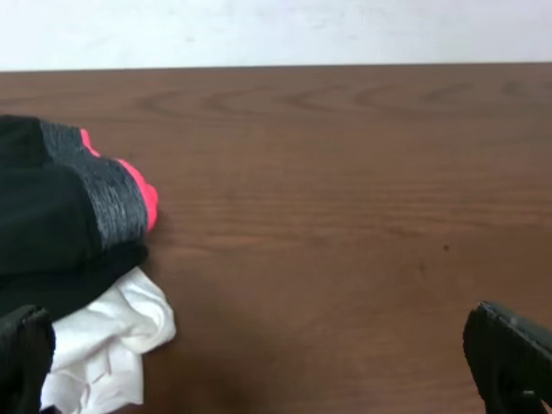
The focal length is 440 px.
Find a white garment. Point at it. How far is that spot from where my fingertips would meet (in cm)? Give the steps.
Where the fingertips would meet: at (257, 326), depth ≈ 9.5 cm
White garment: at (121, 326), depth ≈ 28.5 cm
Forward = object depth - fingertip depth = 28.5 - 9.5 = 19.0 cm
Right of the fingertips ≈ -9.0 cm
Down from the fingertips ≈ 6.8 cm
Total distance = √(forward² + right² + down²) = √(19.0² + (-9.0)² + 6.8²) = 22.1 cm
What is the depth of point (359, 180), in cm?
47.7
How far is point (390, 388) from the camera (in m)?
0.306
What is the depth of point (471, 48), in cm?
71.2
